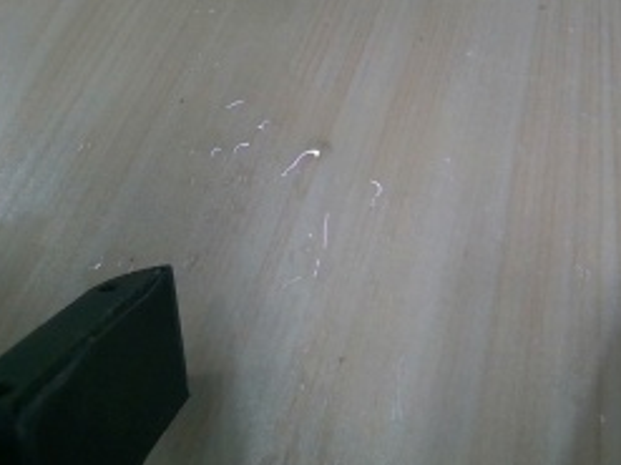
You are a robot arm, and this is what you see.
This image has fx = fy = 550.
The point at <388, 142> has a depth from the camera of 12.3 centimetres.
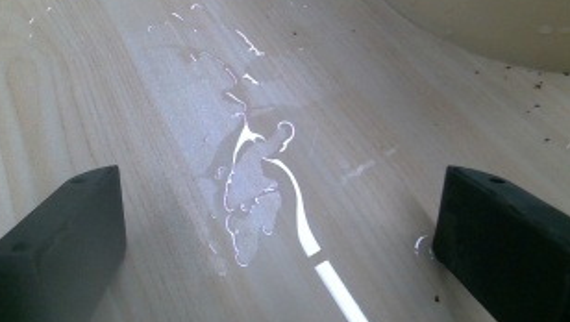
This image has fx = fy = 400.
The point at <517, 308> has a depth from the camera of 7.3 centimetres.
